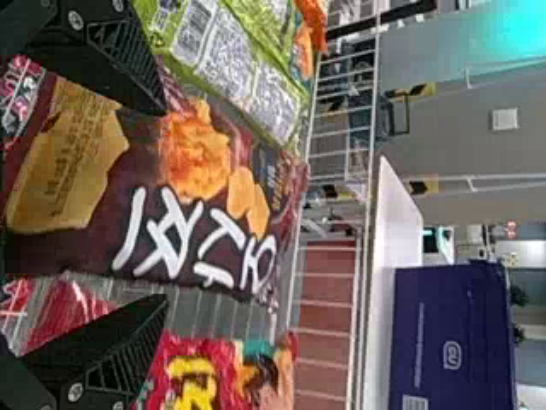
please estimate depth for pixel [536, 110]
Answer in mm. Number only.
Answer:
1807
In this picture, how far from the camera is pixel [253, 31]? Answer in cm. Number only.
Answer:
34.1
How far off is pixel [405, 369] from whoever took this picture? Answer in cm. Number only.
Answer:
104.3
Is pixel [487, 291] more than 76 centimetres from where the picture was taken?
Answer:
Yes.
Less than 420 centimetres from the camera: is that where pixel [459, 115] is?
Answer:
Yes.
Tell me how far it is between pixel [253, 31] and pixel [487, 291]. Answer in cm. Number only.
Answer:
96.6
